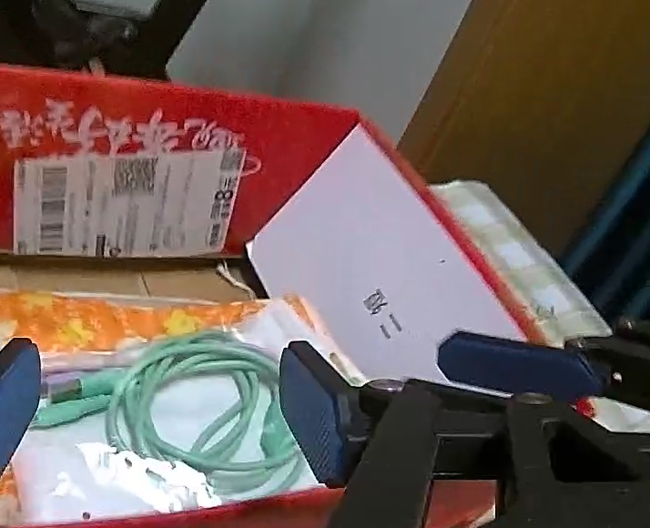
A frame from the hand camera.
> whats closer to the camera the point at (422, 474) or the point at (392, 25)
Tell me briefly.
Looks like the point at (422, 474).
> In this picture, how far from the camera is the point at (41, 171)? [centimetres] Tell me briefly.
That's 32.4 centimeters.
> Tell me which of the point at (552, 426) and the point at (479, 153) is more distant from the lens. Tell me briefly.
The point at (479, 153).
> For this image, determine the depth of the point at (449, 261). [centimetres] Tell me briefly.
Depth: 34.8 centimeters.
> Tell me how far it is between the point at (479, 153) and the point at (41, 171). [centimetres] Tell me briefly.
It's about 59.8 centimeters.
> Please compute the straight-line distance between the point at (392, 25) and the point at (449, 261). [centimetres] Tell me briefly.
approx 73.1 centimeters
